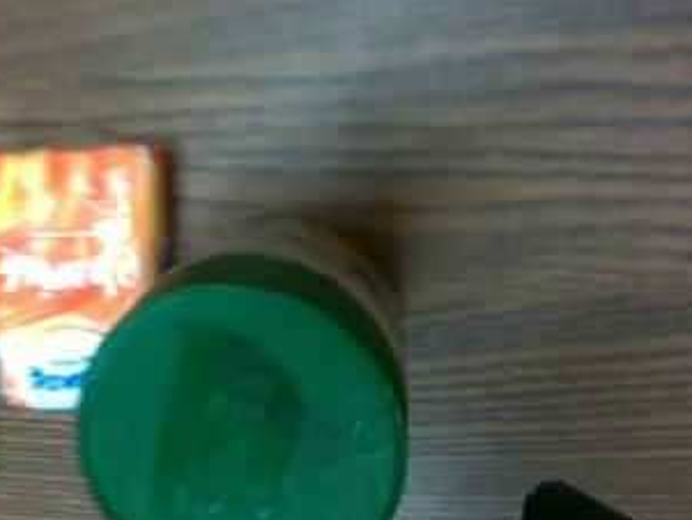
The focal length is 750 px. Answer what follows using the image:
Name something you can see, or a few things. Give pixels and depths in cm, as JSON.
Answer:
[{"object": "green-lidded jar", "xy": [242, 429], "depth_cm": 14.4}, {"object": "wooden table", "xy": [605, 109], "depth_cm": 21.0}, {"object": "orange packet", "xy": [65, 270], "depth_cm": 19.6}]

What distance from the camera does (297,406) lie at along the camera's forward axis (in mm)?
143

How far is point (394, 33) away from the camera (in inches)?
8.17

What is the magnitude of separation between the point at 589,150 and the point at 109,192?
0.418 feet

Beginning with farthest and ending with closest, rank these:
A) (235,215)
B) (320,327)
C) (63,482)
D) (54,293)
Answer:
(63,482) > (235,215) > (54,293) > (320,327)

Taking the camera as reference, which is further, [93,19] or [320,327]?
[93,19]

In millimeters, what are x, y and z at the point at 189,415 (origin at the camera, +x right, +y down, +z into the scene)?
(-31, 30, 144)

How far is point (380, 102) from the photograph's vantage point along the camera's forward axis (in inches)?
8.32

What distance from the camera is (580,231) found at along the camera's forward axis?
0.22 meters

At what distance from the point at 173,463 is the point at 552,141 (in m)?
0.13

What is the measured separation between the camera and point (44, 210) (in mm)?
193

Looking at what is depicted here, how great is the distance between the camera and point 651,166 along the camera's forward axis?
0.699 feet

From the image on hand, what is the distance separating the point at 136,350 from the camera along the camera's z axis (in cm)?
14.1

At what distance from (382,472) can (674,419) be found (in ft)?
0.38

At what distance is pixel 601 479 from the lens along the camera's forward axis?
23.1cm

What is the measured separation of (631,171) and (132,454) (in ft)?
0.48

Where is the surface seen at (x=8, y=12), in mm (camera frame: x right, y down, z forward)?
(-101, -75, 208)
